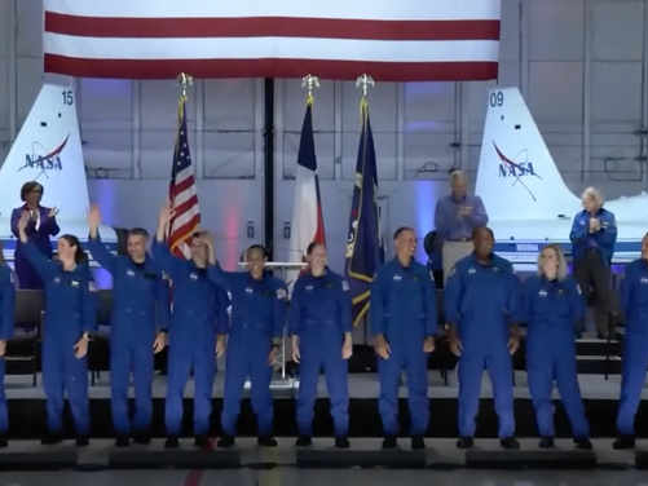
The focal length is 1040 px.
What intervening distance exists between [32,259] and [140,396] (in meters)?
1.21

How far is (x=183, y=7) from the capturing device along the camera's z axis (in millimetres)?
9938

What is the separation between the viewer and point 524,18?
13649 millimetres

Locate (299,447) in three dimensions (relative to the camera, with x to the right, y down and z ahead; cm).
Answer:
(-17, 141, 716)

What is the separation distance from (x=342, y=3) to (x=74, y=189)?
389 cm

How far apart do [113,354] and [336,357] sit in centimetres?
156

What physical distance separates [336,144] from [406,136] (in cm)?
92

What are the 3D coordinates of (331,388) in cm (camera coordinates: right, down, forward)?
(5, 100, 721)

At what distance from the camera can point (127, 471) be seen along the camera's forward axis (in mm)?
6868

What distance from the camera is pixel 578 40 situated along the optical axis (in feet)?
45.1

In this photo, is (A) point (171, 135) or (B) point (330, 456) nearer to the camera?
(B) point (330, 456)

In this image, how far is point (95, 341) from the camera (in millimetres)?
8572

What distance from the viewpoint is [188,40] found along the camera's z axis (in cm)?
989

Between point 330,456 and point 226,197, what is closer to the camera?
point 330,456

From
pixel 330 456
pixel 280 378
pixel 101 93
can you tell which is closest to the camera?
pixel 330 456

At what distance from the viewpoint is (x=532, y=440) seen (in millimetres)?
7639

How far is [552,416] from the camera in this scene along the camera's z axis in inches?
292

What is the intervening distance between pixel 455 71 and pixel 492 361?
3778 millimetres

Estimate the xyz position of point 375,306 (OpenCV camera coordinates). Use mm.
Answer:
(360, 446, 7293)

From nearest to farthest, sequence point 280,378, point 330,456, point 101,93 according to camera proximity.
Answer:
point 330,456 → point 280,378 → point 101,93

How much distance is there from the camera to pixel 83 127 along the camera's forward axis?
13.3m

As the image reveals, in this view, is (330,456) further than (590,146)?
No

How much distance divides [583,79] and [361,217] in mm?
6045
